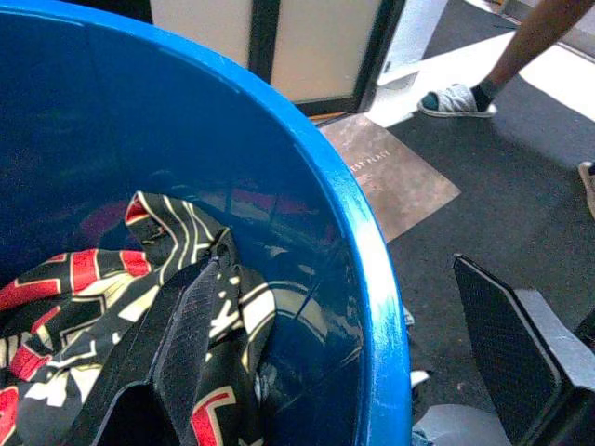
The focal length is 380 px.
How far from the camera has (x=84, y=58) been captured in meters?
0.193

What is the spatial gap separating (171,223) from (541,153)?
1.161m

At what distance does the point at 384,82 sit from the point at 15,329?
99.5 cm

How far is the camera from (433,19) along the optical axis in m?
0.997

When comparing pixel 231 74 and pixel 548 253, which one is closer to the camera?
pixel 231 74

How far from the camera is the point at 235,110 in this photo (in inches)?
7.16

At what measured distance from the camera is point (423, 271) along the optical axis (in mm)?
772

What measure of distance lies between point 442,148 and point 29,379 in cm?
101.6

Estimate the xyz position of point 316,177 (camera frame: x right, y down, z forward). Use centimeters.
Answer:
(0.8, -1.7, 14.9)

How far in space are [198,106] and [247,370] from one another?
0.142 metres

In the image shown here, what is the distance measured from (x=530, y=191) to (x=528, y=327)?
106.2cm

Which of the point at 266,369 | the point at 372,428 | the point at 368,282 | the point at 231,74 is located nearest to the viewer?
the point at 372,428

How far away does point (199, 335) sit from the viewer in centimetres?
9.2

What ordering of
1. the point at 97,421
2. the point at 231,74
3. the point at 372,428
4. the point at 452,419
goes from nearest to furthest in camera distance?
the point at 97,421 → the point at 372,428 → the point at 231,74 → the point at 452,419

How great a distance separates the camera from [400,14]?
0.888 metres

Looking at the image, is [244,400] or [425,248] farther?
[425,248]

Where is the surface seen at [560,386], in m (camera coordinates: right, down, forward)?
(0.045, 0.028, 0.065)

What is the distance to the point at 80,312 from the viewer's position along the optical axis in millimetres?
266

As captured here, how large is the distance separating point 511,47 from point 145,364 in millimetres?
1217

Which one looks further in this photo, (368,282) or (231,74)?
(231,74)

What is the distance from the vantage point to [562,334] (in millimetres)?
73

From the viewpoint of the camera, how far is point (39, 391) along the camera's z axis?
0.216 metres

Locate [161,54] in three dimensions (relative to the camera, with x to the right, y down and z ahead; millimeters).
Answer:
(-67, -83, 185)
